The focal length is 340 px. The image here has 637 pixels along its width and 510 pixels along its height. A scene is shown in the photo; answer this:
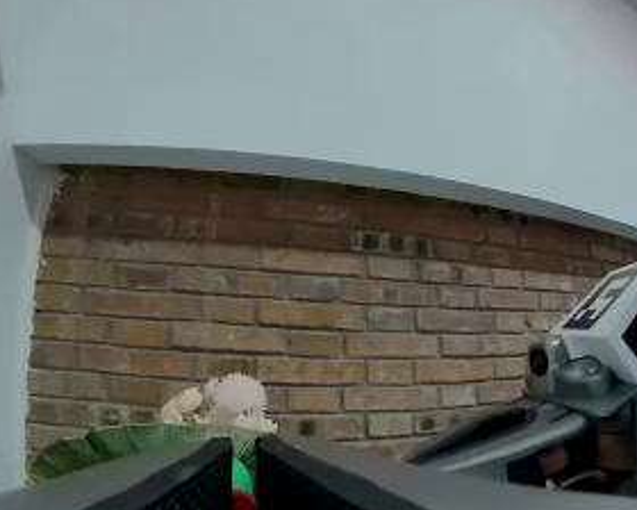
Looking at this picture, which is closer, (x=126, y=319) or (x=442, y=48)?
(x=126, y=319)

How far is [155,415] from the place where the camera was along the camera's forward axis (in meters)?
0.574

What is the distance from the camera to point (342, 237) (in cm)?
78.1

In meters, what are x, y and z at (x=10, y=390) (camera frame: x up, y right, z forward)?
(-0.255, -0.566, 0.452)

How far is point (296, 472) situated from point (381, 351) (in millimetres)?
700

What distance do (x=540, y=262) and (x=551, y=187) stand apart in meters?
0.234

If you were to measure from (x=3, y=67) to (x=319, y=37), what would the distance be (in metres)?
0.634

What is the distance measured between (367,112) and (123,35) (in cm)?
52.3

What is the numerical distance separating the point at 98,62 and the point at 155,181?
27.2cm

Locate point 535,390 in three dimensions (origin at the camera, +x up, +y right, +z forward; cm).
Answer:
(-8.5, 14.5, 20.7)

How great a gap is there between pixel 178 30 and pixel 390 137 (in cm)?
48.6

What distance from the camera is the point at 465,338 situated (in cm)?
82.6

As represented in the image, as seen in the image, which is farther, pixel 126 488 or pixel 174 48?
pixel 174 48

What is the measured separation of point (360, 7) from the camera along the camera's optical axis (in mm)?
771

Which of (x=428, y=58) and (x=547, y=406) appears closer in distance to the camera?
(x=547, y=406)

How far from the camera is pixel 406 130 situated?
714mm

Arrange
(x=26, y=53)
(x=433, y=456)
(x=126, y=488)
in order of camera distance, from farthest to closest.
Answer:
(x=26, y=53) > (x=433, y=456) > (x=126, y=488)

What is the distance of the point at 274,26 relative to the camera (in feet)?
2.217

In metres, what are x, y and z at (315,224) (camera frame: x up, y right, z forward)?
(0.068, -0.007, 0.769)

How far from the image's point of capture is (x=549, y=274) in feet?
3.173

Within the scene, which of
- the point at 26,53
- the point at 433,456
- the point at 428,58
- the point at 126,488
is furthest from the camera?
the point at 428,58

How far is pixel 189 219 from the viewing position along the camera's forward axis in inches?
26.96

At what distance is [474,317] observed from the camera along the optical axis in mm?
846
